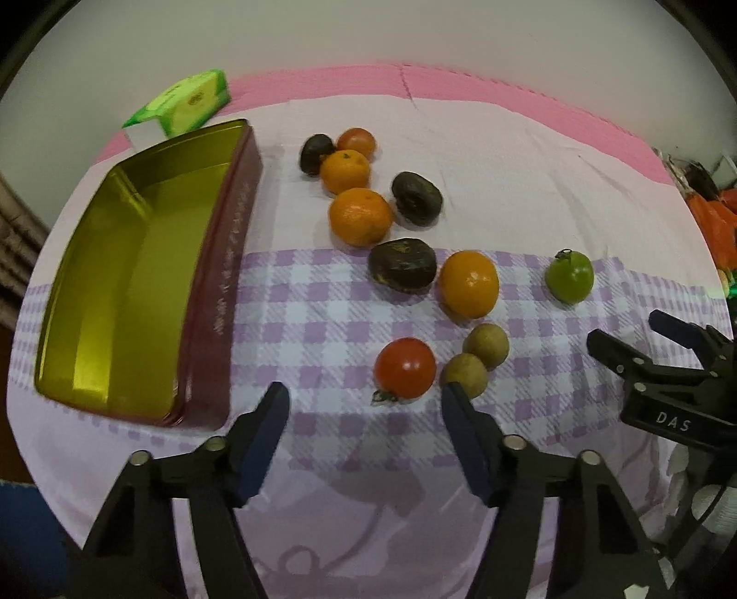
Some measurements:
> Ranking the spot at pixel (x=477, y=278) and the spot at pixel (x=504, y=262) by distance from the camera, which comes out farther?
spot at pixel (x=504, y=262)
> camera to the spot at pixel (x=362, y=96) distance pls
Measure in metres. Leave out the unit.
0.280
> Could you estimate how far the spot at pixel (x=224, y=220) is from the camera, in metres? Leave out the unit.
0.149
